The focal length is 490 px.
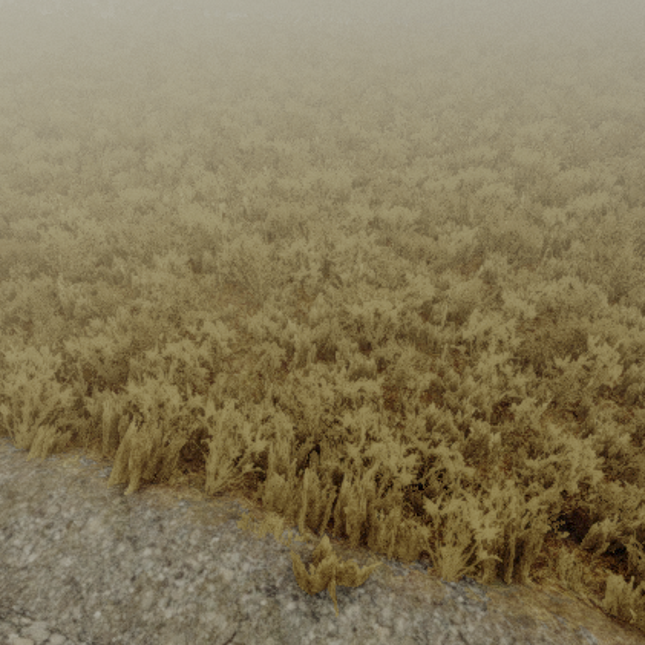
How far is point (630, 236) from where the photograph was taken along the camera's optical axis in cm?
708

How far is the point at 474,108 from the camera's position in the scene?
11.7m

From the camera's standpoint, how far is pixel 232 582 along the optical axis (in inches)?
117

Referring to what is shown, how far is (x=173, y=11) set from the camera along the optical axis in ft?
79.1

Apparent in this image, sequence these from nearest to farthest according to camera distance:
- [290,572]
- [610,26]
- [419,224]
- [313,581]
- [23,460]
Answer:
[313,581] → [290,572] → [23,460] → [419,224] → [610,26]

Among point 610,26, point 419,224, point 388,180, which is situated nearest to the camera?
point 419,224

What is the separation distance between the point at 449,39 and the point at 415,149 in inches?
505

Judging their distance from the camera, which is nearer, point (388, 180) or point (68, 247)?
point (68, 247)

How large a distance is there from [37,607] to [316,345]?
135 inches

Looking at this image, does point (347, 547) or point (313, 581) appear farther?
point (347, 547)

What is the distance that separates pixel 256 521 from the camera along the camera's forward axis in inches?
138

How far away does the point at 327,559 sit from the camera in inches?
115

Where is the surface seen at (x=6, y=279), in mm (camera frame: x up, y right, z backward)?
(512, -3883, -5916)

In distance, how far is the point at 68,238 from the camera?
21.3 feet

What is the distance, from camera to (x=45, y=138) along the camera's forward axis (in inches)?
425

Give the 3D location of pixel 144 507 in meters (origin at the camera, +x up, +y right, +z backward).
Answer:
(-1.32, -1.27, -3.39)

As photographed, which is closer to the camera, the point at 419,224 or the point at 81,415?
the point at 81,415

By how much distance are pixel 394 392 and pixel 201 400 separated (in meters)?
2.04

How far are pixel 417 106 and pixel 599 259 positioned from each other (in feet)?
25.3

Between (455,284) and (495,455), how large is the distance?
2375 mm

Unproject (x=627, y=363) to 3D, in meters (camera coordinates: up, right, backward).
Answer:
(-0.45, 3.20, -5.25)

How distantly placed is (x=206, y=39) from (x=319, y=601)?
827 inches

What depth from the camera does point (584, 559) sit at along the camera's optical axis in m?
3.76
